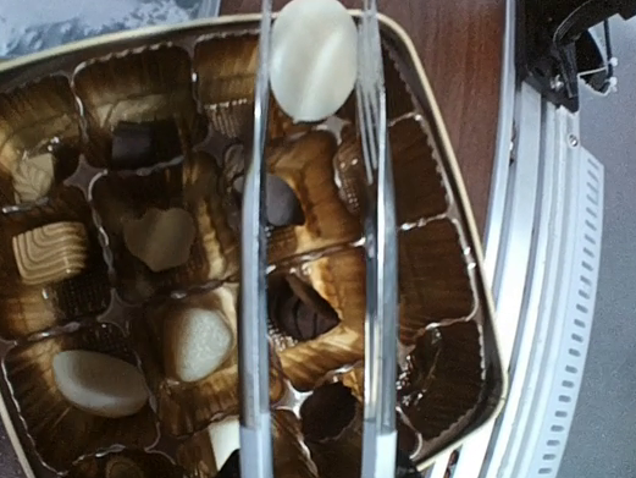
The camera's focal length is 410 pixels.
Prompt: How much further from the camera does the surface at (55, 10) appear to be than the cream-white oval chocolate at (314, 54) (millimetres)?
Response: Approx. 50 millimetres.

Prompt: Depth order question: does the surface at (435, 371) come after the surface at (520, 33) going away from the camera? True or false?
Response: False.

Prompt: For this photo, is the surface at (149, 180) or the surface at (459, 328) closer to the camera?
Response: The surface at (149, 180).

Prompt: For this image, determine the depth of the surface at (341, 130). [millimetres]
Response: Approx. 144 millimetres.

